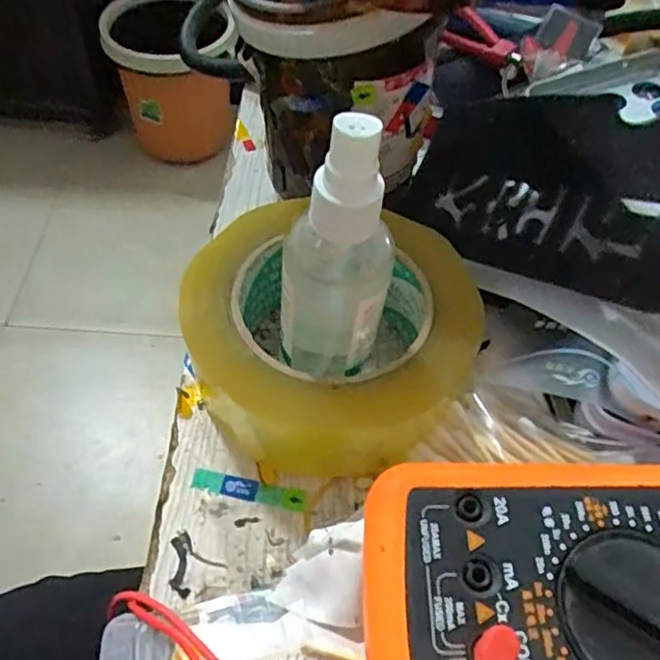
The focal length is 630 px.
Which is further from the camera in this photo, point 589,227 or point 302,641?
point 589,227

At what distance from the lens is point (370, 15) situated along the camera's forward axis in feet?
0.78

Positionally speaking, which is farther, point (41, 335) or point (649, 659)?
point (41, 335)

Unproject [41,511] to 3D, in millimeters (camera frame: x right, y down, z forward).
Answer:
(-447, 282, 970)

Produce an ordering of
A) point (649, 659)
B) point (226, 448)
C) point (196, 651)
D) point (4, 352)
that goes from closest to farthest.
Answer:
point (649, 659) → point (196, 651) → point (226, 448) → point (4, 352)

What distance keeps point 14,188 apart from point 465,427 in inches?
51.68

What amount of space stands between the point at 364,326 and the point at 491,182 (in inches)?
4.46

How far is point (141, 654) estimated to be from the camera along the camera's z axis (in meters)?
0.22

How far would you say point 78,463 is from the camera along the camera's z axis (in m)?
1.00

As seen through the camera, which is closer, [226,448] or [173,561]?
[173,561]

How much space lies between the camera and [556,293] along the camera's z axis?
252mm

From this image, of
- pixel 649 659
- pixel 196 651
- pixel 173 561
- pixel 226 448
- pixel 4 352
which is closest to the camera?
pixel 649 659

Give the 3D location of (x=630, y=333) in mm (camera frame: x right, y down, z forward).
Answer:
(117, 1, 244)

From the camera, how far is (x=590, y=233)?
24.8 centimetres

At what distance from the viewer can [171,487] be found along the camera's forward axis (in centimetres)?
25.8

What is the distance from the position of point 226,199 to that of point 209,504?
7.72 inches

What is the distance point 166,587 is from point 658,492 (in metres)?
0.17

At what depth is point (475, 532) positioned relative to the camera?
0.18 m

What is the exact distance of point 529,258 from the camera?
26.4cm

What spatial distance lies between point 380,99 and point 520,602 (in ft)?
0.66

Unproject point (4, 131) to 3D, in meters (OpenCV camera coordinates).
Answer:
(-0.683, -0.416, 1.315)

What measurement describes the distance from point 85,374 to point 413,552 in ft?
3.35

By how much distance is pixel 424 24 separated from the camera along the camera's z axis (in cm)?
25.0
